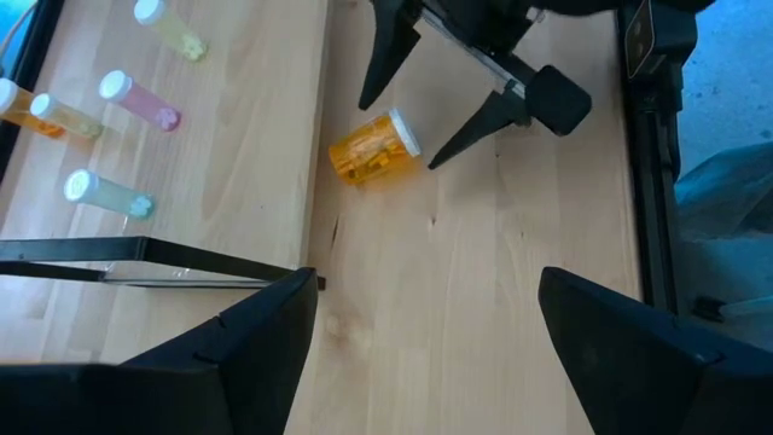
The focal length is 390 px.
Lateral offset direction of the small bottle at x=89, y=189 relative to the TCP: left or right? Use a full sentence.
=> Relative to the gripper, the small bottle at x=89, y=189 is on the left.
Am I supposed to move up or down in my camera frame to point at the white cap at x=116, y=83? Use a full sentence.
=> In image space, the end effector points at the white cap at x=116, y=83 after moving up.
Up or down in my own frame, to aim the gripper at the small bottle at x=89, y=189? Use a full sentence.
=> To aim directly at the small bottle at x=89, y=189, the end effector must shift, in its own frame, down.
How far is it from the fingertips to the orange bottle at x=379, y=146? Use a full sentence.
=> The distance separating the orange bottle at x=379, y=146 from the fingertips is 21.9 centimetres.
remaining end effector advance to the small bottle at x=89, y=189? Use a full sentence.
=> The fingertips would come level with the small bottle at x=89, y=189 after a forward move of 19.2 centimetres.
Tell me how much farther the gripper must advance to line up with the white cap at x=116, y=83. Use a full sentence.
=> The remaining forward travel before the fingers are even with the white cap at x=116, y=83 is 24.3 centimetres.
